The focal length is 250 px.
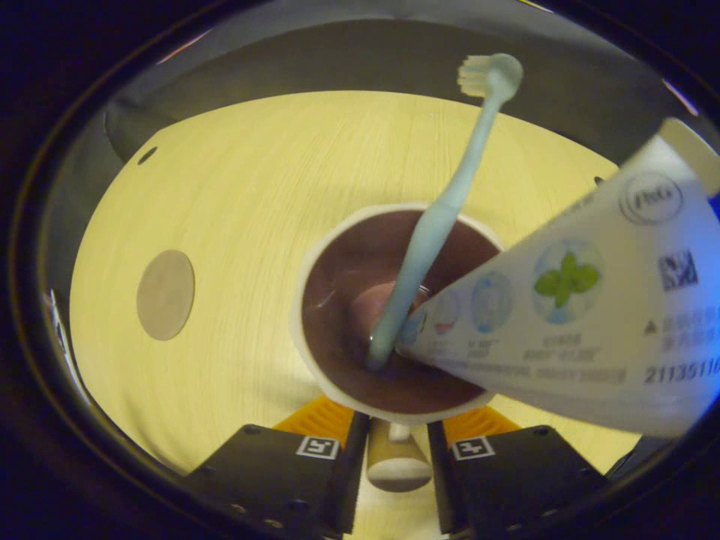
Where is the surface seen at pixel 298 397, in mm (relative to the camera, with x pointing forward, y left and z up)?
(156, 52, -109)

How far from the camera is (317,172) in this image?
21.5 centimetres

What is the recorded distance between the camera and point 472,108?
0.252 meters

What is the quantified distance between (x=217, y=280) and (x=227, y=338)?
58 mm

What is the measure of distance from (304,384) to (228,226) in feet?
0.563

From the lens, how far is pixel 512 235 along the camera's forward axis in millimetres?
184

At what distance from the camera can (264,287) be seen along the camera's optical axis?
0.183 metres

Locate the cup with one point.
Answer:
(341, 300)

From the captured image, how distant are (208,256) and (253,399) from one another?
0.486 feet

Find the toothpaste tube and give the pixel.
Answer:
(592, 315)

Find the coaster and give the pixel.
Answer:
(165, 293)

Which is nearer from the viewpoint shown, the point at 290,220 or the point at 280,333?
the point at 280,333

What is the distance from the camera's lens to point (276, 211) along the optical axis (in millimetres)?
204

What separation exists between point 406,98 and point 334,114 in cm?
11.3

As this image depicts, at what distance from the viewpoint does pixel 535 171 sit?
0.207m

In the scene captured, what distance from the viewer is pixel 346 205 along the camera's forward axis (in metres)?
0.202

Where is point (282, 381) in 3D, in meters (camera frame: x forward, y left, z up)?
(0.161, 0.064, -0.095)

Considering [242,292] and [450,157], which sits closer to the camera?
[242,292]

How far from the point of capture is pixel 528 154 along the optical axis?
0.216 metres

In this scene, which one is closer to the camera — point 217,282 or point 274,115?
point 217,282

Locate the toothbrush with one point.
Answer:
(441,218)
